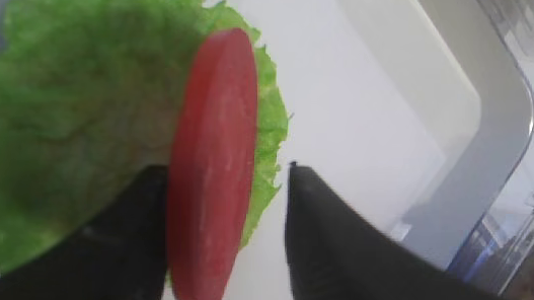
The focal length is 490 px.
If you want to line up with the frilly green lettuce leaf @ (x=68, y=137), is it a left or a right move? Relative to the gripper, the frilly green lettuce leaf @ (x=68, y=137) is on the left.
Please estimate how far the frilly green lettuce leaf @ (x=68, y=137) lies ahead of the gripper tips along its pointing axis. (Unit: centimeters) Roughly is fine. Along the tool axis, the frilly green lettuce leaf @ (x=68, y=137) sits beyond the tool tip by 4 cm.
